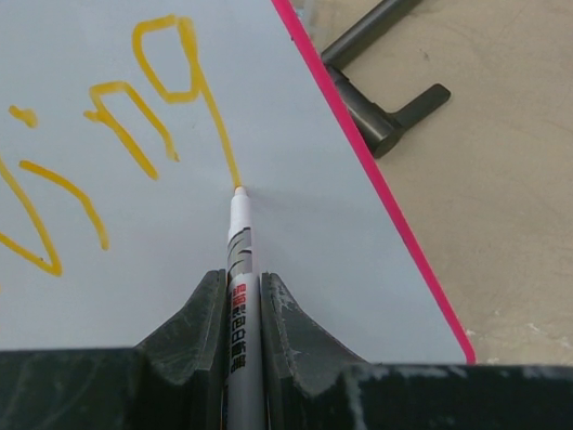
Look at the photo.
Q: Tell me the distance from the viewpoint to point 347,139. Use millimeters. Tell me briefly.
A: From the viewpoint of this photo, point 347,139 is 178 mm away.
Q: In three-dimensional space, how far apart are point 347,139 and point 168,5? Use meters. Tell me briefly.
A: The distance of point 347,139 from point 168,5 is about 0.08 m.
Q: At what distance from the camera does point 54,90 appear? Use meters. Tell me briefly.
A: The depth of point 54,90 is 0.15 m.
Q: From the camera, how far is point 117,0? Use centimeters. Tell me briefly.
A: The depth of point 117,0 is 14 cm.
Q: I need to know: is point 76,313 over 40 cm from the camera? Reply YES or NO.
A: NO
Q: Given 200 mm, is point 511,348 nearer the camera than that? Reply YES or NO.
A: NO
